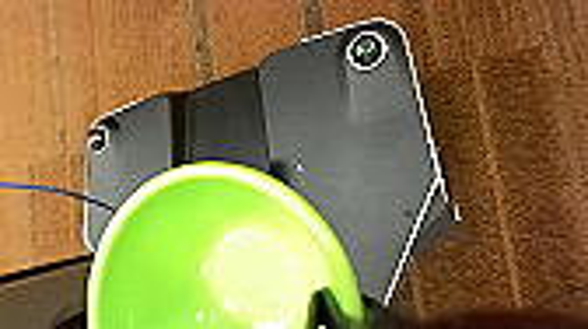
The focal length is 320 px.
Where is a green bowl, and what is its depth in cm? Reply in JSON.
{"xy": [218, 253], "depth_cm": 16.9}
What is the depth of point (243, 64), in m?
0.832
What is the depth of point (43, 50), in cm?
113.2
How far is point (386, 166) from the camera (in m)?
0.420
